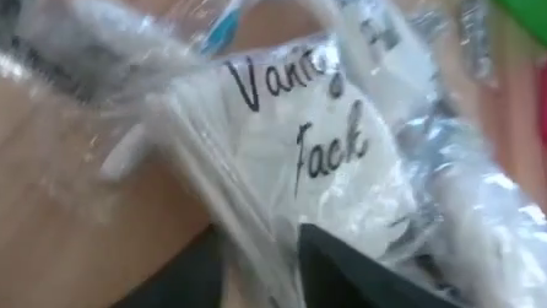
Pixel 171,65 is less than 80 mm from camera, true? Return JSON.
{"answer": false}
Pixel 462,90 is less than 700 mm from camera, true? Return JSON.
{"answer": true}
Pixel 312,168 is less than 300 mm from camera, true? Return JSON.
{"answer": true}
